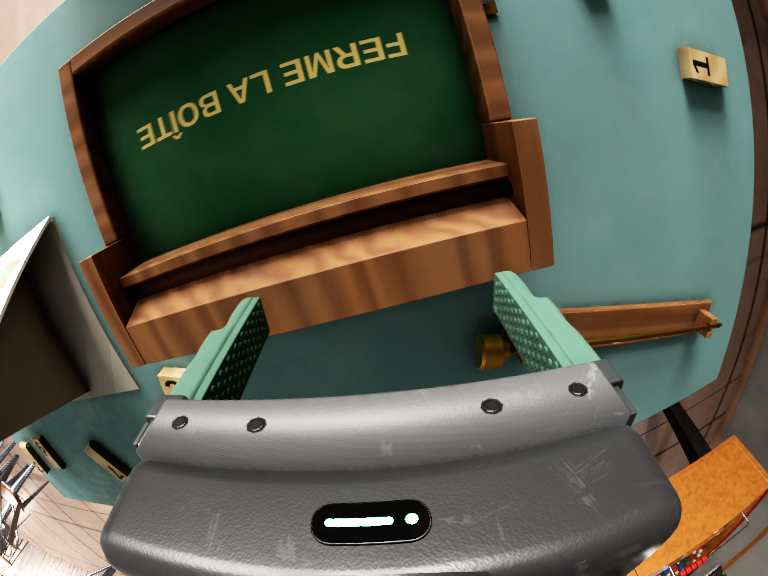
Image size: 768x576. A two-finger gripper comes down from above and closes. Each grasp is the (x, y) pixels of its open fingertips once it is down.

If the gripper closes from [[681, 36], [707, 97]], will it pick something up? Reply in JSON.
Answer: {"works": true}

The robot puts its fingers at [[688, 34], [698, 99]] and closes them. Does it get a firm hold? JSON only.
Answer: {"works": true}

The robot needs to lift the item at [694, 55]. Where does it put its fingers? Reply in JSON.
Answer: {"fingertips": [[697, 43], [704, 93]]}

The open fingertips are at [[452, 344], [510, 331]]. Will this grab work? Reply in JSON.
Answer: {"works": true}

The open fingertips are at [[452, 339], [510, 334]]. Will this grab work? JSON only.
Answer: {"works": true}

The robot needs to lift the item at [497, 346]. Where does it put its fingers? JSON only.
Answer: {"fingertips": [[457, 339], [505, 336]]}

